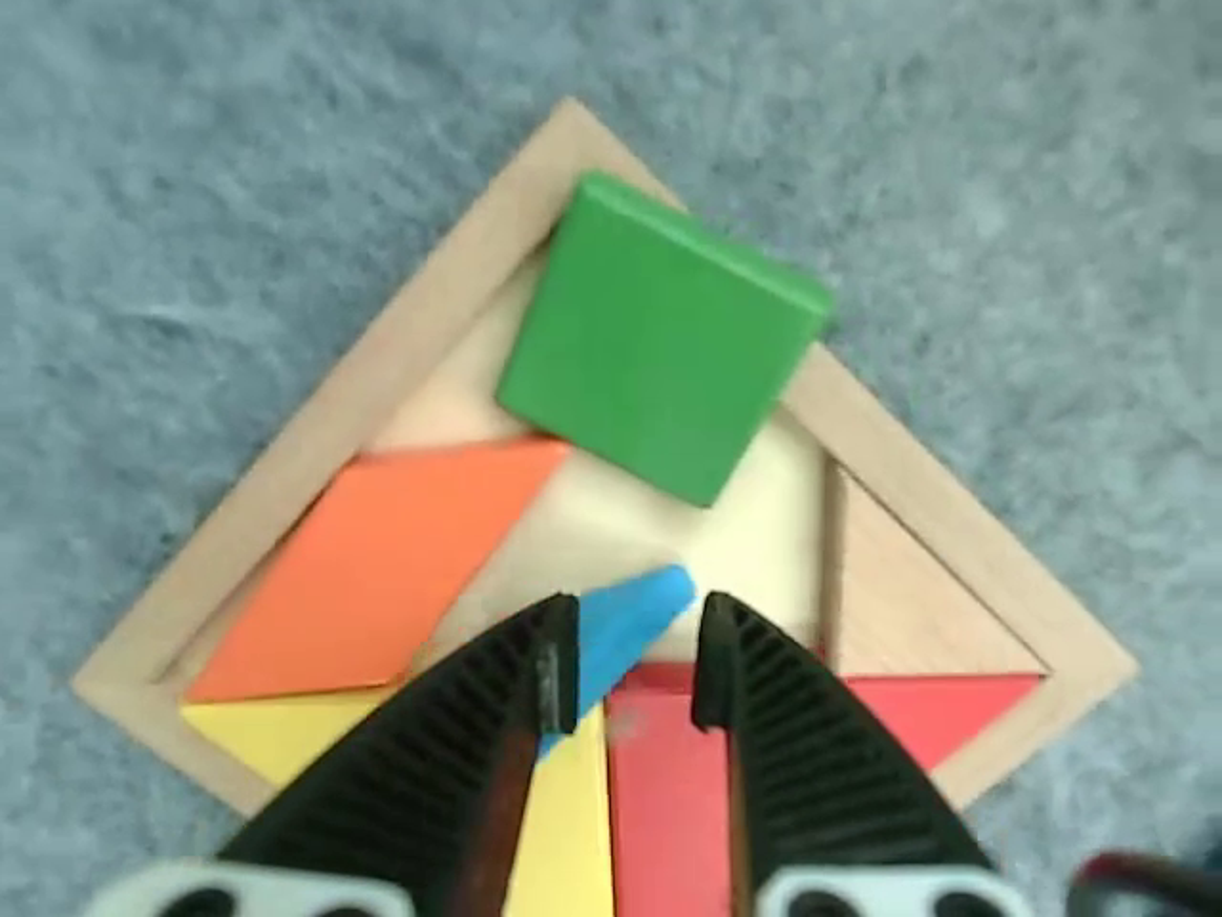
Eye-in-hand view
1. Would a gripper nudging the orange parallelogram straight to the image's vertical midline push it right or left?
right
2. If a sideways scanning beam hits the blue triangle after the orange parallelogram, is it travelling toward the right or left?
right
